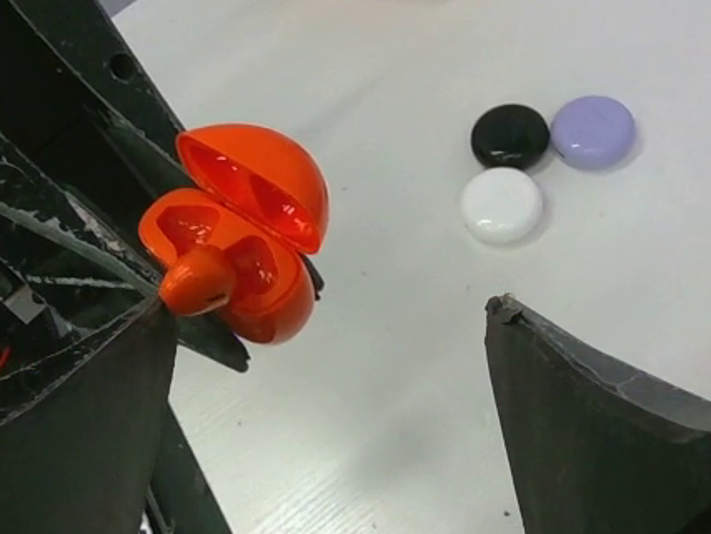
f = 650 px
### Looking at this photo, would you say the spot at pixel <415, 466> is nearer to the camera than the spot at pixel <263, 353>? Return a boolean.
true

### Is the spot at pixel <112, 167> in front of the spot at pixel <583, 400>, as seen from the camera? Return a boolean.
false

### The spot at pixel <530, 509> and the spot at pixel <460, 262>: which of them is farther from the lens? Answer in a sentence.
In this photo, of the spot at pixel <530, 509> and the spot at pixel <460, 262>, the more distant one is the spot at pixel <460, 262>.

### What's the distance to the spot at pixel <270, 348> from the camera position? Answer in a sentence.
The camera is separated from the spot at pixel <270, 348> by 40.8 centimeters.

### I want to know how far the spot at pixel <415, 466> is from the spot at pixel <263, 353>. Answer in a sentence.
The estimated distance from the spot at pixel <263, 353> to the spot at pixel <415, 466> is 11.8 centimeters.

